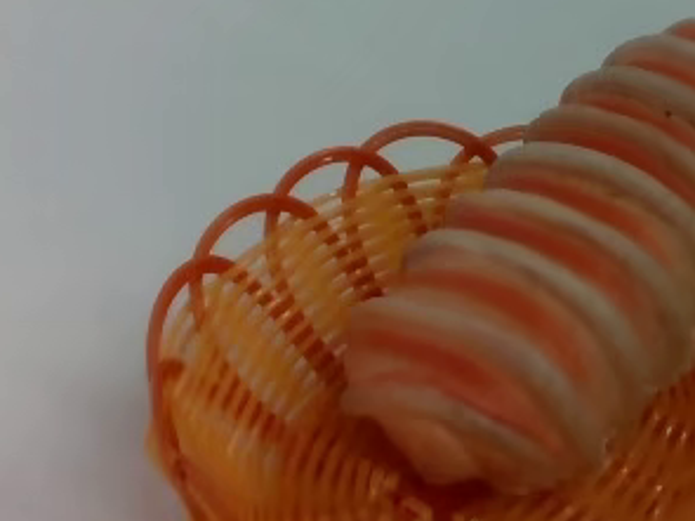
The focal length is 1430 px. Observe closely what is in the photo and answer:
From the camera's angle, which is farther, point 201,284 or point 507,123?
point 507,123

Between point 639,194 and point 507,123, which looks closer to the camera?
point 639,194

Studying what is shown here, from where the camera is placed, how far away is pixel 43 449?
310 millimetres

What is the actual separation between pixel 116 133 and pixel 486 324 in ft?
0.534

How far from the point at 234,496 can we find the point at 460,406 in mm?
48

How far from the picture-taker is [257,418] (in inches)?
12.10

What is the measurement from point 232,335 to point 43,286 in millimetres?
66

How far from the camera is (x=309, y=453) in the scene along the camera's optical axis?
1.011 ft

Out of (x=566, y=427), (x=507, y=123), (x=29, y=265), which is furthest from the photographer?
(x=507, y=123)

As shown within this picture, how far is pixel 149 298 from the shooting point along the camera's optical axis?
0.357 meters

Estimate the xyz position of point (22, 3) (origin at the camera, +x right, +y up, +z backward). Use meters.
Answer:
(-0.105, 0.084, -0.473)

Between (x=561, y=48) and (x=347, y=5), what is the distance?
7.9 centimetres

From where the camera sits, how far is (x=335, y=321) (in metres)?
0.334

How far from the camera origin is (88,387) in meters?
0.328

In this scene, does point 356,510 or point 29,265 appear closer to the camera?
point 356,510

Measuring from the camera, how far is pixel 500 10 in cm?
53.0

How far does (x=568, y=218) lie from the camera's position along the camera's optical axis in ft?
1.004

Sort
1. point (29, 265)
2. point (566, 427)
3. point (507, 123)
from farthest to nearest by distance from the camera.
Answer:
point (507, 123), point (29, 265), point (566, 427)

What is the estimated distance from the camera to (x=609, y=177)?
31.4 cm

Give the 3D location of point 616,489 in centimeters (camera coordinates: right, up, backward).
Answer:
(5.8, -4.9, -30.9)

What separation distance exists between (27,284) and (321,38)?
169 millimetres

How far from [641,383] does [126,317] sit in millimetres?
124

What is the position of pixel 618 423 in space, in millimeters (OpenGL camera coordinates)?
(57, -35, -305)
